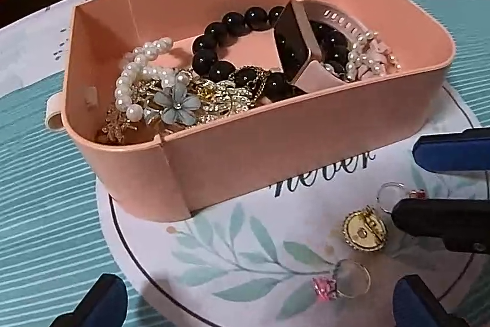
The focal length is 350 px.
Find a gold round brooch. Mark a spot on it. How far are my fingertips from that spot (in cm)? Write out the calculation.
Where the fingertips would meet: at (255, 274), depth ≈ 13.1 cm
Gold round brooch: at (364, 229), depth ≈ 13.3 cm
Ahead = object depth - fingertip depth = 13.3 - 13.1 = 0.2 cm
Right of the fingertips ≈ 4.4 cm
Down from the fingertips ≈ -1.7 cm
Distance = sqrt(ahead^2 + right^2 + down^2) = sqrt(0.2^2 + 4.4^2 + (-1.7)^2) = 4.7 cm
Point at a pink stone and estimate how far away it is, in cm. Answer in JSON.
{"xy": [343, 281], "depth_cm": 12.6}
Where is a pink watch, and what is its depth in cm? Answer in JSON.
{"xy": [300, 49], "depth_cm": 14.9}
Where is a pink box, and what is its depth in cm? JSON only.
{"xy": [291, 145], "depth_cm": 13.2}
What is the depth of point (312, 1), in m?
0.170
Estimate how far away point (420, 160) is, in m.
0.149
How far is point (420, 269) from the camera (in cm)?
12.6
